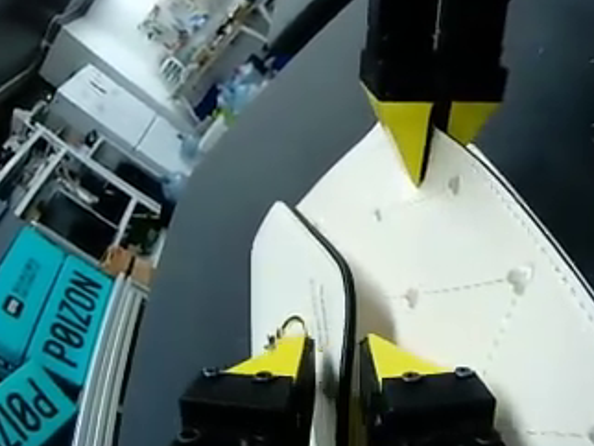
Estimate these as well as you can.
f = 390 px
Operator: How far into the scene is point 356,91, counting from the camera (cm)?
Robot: 36.0cm
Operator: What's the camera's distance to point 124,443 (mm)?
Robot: 372mm
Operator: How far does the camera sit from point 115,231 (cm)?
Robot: 334.2cm
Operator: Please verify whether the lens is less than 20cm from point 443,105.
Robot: yes
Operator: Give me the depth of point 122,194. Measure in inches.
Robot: 146.0in
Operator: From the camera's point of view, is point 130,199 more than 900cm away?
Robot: no
